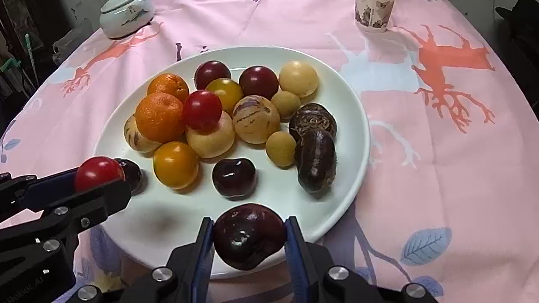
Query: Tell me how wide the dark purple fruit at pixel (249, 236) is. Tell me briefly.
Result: About 3.3 centimeters, judging by the image.
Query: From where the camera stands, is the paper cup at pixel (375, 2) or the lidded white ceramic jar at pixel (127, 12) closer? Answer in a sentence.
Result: The paper cup is nearer the lens.
